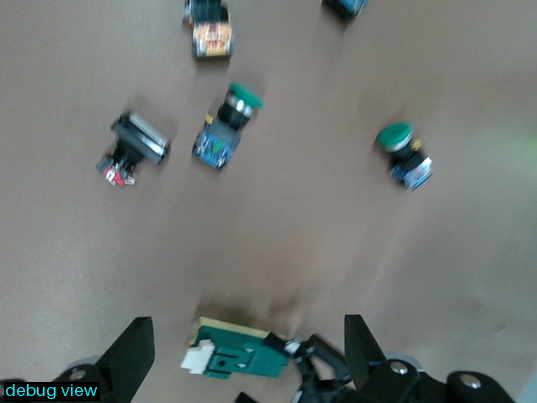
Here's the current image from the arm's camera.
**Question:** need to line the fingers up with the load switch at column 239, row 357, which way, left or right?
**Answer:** Left

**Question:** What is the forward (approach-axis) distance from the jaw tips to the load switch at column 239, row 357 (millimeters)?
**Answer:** Around 188 millimeters

